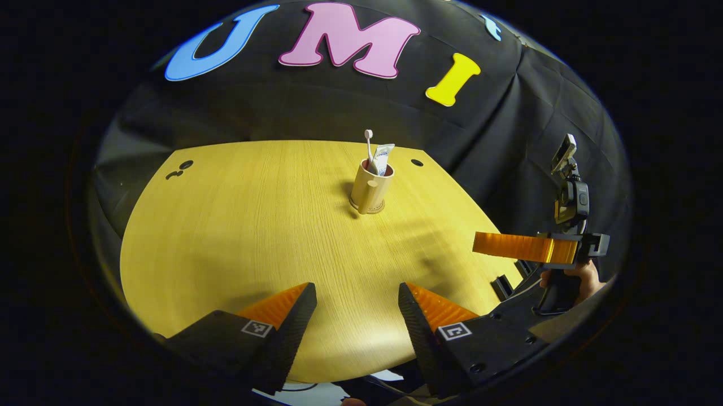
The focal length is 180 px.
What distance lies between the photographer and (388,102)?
0.513m

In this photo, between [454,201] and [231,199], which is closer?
[231,199]

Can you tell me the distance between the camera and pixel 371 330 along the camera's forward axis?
0.752ft

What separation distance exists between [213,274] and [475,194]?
1.130 m

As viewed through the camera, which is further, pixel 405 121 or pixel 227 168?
pixel 405 121

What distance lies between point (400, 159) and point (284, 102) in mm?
477

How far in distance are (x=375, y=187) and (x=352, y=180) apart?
0.168 m

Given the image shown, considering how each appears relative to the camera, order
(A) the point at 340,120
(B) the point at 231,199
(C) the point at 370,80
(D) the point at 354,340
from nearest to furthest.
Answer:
(D) the point at 354,340 < (B) the point at 231,199 < (C) the point at 370,80 < (A) the point at 340,120

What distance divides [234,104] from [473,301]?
0.867 meters

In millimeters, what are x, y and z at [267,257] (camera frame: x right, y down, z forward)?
(-163, 97, 278)

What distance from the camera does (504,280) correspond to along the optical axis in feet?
1.082

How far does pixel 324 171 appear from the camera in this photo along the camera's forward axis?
1.622 feet

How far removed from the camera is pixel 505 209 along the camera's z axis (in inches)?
28.19

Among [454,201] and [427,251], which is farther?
[454,201]

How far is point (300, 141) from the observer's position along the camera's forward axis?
0.581 m

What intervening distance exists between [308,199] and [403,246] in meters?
0.243

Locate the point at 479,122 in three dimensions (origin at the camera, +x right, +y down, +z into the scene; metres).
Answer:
(0.577, -0.474, 0.641)

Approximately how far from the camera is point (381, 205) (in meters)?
0.446

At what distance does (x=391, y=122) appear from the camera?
1.957 feet

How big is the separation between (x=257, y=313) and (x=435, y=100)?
0.779m

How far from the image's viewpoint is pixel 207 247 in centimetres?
24.4

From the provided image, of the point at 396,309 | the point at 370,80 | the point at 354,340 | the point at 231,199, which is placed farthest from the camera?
the point at 370,80

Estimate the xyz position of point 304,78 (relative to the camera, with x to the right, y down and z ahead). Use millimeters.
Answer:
(-156, -416, 365)
